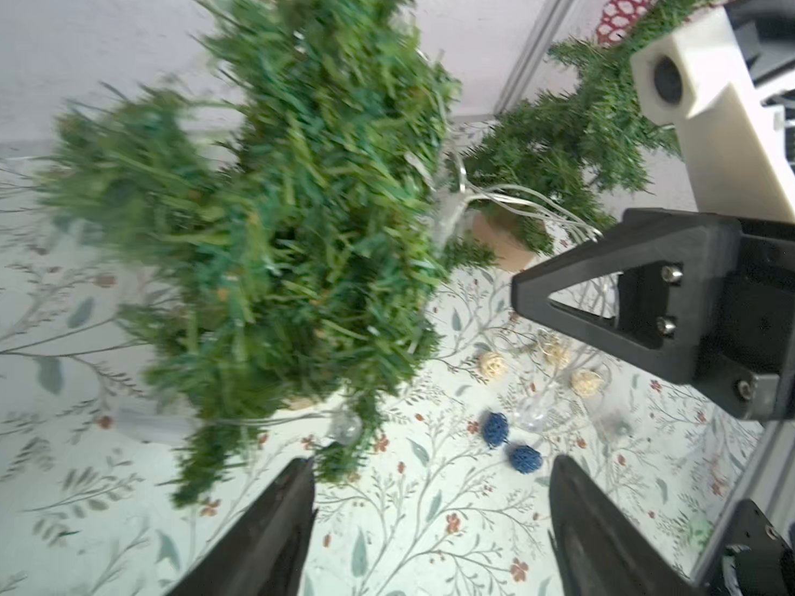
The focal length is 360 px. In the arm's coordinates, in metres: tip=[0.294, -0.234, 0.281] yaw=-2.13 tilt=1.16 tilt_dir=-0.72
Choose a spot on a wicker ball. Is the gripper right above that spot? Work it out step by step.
Wicker ball: at (588, 383)
Where the gripper would land: (324, 541)
Gap right in the picture ≈ 0.306 m
Gap up in the picture ≈ 0.163 m
Picture right, in the arm's axes = (cos(yaw), sin(yaw)) = (cos(-2.13), sin(-2.13)) = (-0.531, -0.848)
Picture up, in the arm's axes = (-sin(yaw), cos(yaw)) = (0.848, -0.531)
Move = gap right * picture right + gap up * picture up = 0.306 * (-0.531, -0.848) + 0.163 * (0.848, -0.531) = (-0.024, -0.346) m
New position = tip + move = (0.294, -0.234) + (-0.024, -0.346) = (0.270, -0.580) m
Length of the move = sqrt((-0.024)^2 + (-0.346)^2) = 0.347 m
Lined up (within 0.02 m)? 0.347 >= 0.02, so no
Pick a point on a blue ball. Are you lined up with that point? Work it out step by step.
Blue ball: at (494, 430)
Where the gripper would land: (324, 541)
Gap right in the picture ≈ 0.155 m
Gap up in the picture ≈ 0.091 m
Picture right, in the arm's axes = (cos(yaw), sin(yaw)) = (cos(-2.13), sin(-2.13)) = (-0.531, -0.848)
Picture up, in the arm's axes = (-sin(yaw), cos(yaw)) = (0.848, -0.531)
Move = gap right * picture right + gap up * picture up = 0.155 * (-0.531, -0.848) + 0.091 * (0.848, -0.531) = (-0.005, -0.180) m
New position = tip + move = (0.294, -0.234) + (-0.005, -0.180) = (0.289, -0.414) m
Length of the move = sqrt((-0.005)^2 + (-0.180)^2) = 0.180 m
Lined up (within 0.02 m)? 0.180 >= 0.02, so no
